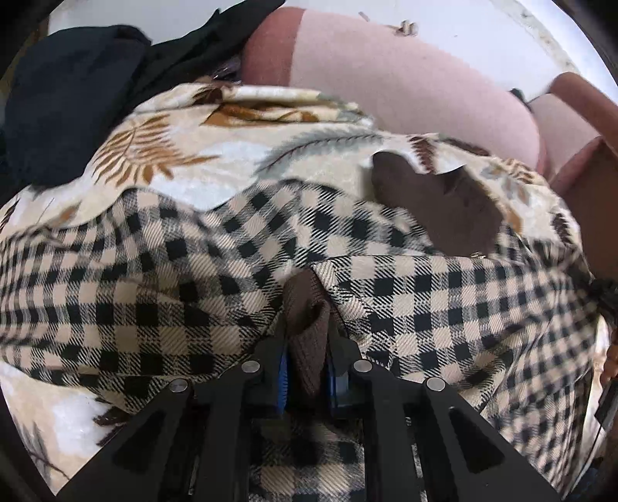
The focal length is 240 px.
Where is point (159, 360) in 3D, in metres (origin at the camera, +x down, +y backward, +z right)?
(0.049, -0.091, -0.072)

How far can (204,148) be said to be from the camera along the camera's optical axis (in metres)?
0.217

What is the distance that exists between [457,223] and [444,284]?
3.92 inches

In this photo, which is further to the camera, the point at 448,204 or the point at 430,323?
the point at 448,204

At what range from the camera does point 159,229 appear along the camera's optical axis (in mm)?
121

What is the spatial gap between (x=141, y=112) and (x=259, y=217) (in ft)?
0.889

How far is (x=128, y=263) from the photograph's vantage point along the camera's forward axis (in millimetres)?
120

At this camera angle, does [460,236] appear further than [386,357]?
Yes

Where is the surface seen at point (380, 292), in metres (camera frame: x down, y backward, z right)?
(0.019, -0.127, 0.040)

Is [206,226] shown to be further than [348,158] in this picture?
No

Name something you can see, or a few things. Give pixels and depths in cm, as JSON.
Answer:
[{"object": "beige-and-black checked garment", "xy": [162, 278], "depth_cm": 11.8}]

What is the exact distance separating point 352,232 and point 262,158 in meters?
0.138

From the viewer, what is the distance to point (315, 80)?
308 mm

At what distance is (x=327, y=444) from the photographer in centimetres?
8.5

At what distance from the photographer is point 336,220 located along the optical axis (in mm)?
153

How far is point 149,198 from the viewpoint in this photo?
4.94 inches

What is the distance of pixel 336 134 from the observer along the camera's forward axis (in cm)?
28.9

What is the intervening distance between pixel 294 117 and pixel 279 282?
25.5 cm
